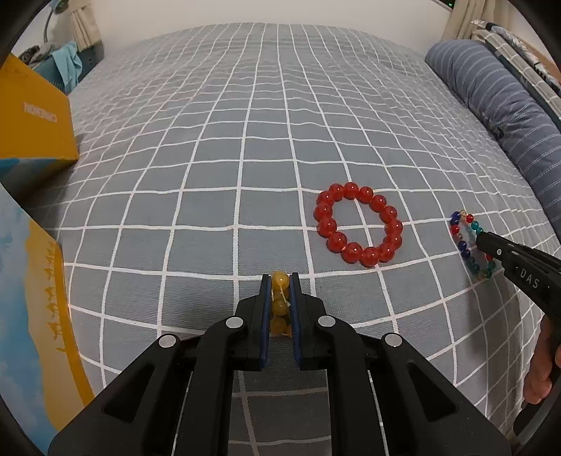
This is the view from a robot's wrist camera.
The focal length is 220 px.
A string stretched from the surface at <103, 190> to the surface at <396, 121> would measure 41 centimetres.
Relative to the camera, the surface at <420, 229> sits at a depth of 16 centimetres.
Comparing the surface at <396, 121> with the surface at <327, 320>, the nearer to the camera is the surface at <327, 320>.
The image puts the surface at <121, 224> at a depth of 14 centimetres.
